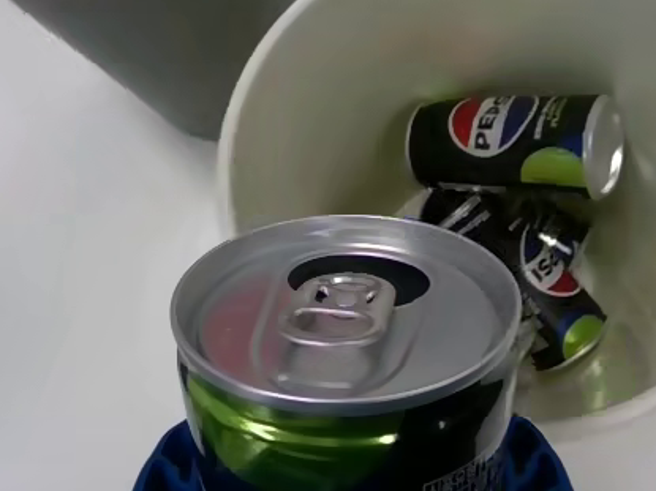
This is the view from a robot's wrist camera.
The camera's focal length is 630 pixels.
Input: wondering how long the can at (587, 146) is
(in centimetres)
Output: 11.3 cm.
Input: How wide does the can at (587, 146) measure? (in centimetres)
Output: 4.7 cm.
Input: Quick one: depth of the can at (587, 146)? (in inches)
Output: 11.4 in.
